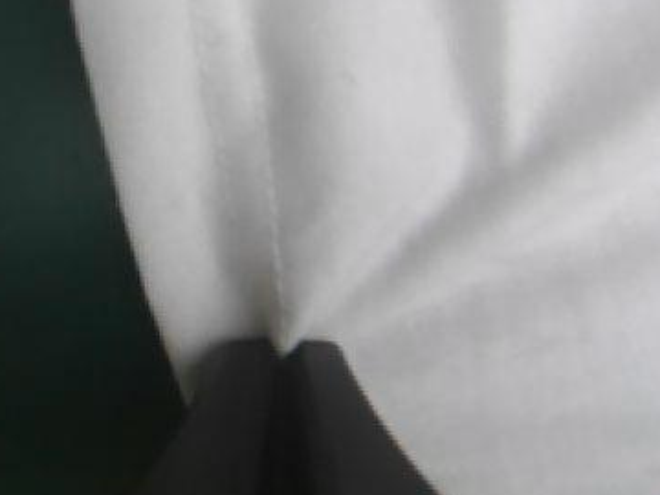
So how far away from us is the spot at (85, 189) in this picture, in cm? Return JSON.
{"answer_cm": 10.1}
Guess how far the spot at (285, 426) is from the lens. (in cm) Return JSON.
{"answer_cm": 10.8}
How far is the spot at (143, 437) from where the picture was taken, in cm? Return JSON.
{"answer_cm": 11.2}
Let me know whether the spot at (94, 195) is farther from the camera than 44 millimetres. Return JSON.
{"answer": true}
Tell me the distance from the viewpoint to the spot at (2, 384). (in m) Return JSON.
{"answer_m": 0.106}
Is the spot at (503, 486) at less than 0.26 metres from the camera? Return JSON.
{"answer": true}
